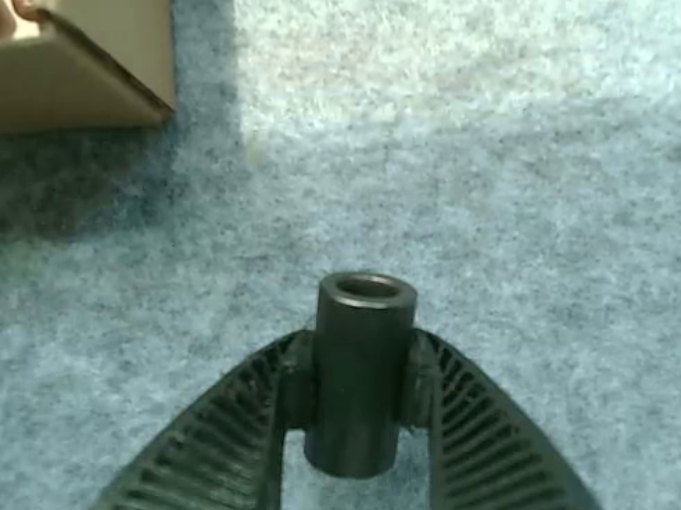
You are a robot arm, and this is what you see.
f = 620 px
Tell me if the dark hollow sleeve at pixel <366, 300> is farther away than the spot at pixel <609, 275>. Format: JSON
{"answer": false}

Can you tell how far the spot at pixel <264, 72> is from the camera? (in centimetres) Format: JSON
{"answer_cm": 15.6}

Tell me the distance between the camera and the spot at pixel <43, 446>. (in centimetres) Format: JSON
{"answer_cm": 15.3}

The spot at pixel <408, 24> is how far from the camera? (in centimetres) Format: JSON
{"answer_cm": 15.3}

